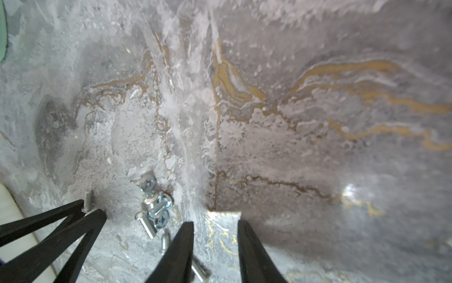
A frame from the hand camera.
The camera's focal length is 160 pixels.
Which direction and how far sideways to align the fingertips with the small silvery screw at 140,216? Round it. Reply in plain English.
I'd say 6 centimeters left.
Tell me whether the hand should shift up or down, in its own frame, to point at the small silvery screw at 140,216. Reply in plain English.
Go down.
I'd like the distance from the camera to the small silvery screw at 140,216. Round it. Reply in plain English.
About 13 centimeters from the camera.
